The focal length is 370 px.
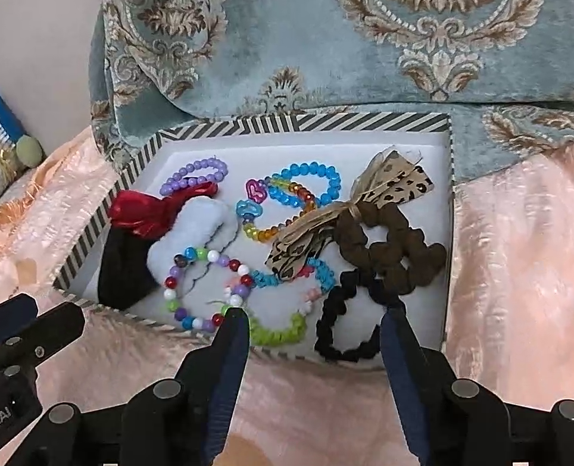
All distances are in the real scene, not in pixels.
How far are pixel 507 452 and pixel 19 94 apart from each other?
89.6 centimetres

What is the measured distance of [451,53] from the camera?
11.70 inches

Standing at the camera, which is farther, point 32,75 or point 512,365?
point 32,75

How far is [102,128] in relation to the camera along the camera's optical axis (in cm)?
45.8

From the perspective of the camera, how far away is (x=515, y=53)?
269mm

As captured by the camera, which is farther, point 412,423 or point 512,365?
point 512,365

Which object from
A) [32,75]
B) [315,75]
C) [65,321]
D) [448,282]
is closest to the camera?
[65,321]

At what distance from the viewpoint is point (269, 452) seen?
0.618 feet

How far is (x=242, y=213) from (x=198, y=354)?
0.234 m

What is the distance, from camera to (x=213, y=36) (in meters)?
0.369

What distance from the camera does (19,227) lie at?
440mm

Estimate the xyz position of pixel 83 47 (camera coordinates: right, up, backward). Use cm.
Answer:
(-34.7, 30.6, -48.9)

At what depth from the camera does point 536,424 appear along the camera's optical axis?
2.37 inches

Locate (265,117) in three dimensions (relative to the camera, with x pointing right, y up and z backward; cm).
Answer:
(-2.2, 11.6, -35.7)

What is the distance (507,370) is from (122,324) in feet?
0.935

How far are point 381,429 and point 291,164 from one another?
241mm

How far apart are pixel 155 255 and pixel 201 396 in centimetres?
21.9

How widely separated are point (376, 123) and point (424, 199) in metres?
0.089

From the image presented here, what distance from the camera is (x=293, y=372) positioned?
0.220 m

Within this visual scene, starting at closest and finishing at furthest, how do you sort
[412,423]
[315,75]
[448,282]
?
[412,423] < [448,282] < [315,75]

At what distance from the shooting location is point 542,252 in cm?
21.2

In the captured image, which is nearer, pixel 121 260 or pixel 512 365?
pixel 512 365

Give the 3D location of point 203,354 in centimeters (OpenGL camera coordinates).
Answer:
(-2.3, -3.3, -9.4)
